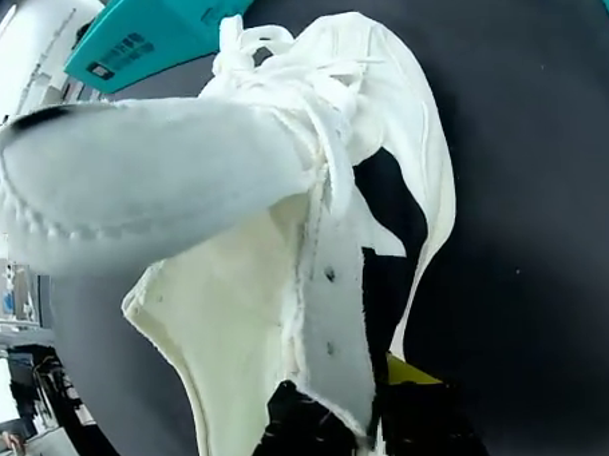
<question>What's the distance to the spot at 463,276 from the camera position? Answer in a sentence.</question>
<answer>The distance between the lens and the spot at 463,276 is 13.8 cm.</answer>
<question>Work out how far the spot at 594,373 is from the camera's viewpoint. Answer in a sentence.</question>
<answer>The picture puts the spot at 594,373 at a depth of 8.5 cm.</answer>
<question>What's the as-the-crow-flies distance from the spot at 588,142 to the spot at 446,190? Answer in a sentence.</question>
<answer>The spot at 446,190 lies at a distance from the spot at 588,142 of about 11.9 cm.</answer>
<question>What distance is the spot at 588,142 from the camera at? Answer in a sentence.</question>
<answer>From the viewpoint of this photo, the spot at 588,142 is 10.8 cm away.</answer>
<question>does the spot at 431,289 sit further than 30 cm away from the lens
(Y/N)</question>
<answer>N</answer>
